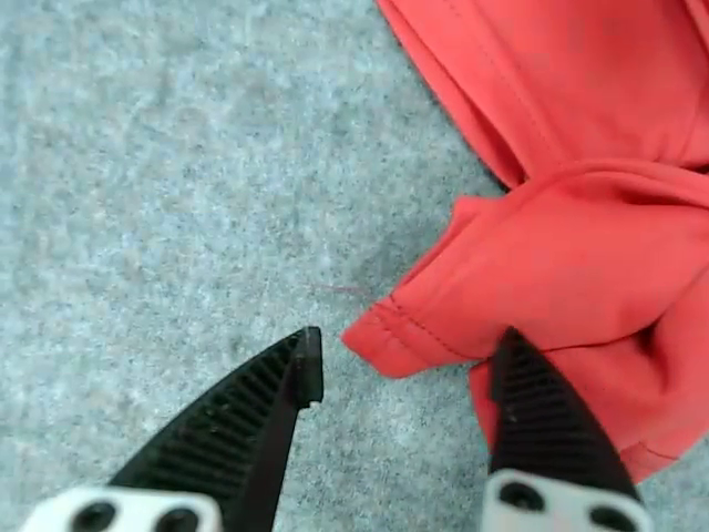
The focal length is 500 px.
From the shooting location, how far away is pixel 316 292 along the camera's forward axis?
0.519 ft

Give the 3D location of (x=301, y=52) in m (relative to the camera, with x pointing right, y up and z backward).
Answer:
(-0.012, 0.060, -0.147)

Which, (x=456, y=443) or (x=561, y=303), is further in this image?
(x=456, y=443)

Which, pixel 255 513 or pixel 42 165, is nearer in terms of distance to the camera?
pixel 255 513

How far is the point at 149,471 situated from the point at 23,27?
5.04 inches

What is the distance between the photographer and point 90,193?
0.15 meters

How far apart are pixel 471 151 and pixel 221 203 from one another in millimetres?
78

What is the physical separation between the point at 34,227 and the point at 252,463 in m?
0.11

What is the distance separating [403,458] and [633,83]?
0.457 ft

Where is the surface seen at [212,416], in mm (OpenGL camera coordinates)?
(-24, -30, -96)

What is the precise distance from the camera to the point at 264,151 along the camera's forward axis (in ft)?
0.49

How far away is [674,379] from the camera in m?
0.12

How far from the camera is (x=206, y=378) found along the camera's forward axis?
15.9 cm

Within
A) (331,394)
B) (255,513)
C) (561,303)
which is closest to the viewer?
(255,513)

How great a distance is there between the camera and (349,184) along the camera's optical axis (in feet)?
0.51

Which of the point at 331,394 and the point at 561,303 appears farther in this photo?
the point at 331,394

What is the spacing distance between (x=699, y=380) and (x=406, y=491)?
9.5 centimetres

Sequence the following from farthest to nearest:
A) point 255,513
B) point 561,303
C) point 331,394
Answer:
point 331,394, point 561,303, point 255,513

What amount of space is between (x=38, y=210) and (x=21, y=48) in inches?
1.77

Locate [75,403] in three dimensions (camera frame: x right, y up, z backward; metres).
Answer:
(-0.083, -0.045, -0.157)

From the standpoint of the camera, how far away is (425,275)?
0.439ft

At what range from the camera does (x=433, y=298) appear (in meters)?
0.13

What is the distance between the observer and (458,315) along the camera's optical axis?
133 mm
